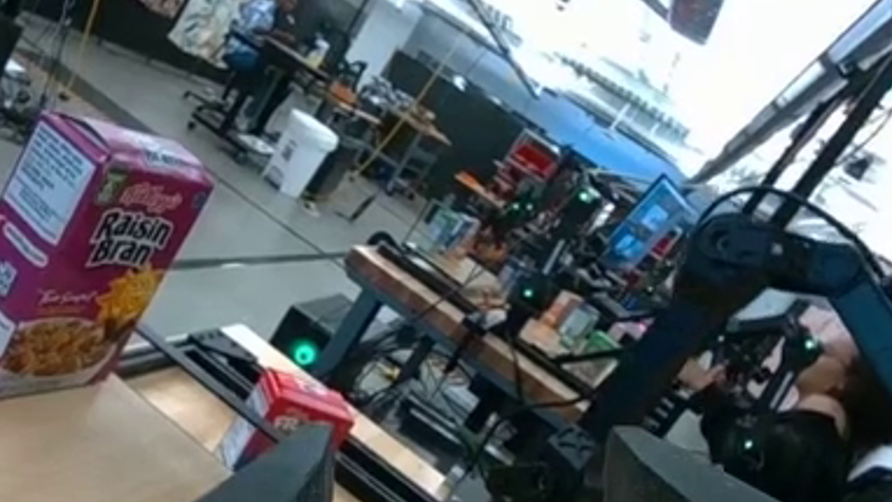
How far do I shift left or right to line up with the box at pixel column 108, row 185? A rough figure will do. Left: 5in.
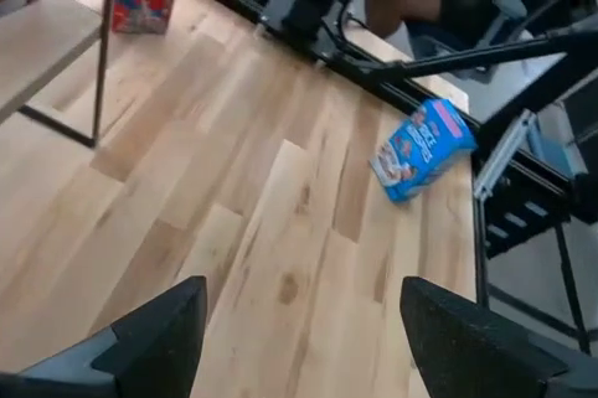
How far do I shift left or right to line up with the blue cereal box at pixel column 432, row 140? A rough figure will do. Right: 7in.
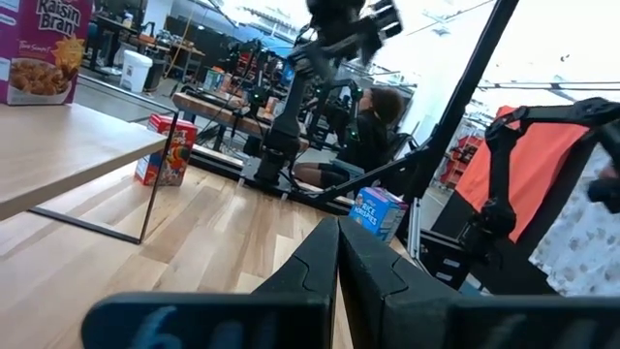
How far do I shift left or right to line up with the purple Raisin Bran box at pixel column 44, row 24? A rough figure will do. Left: 10in.
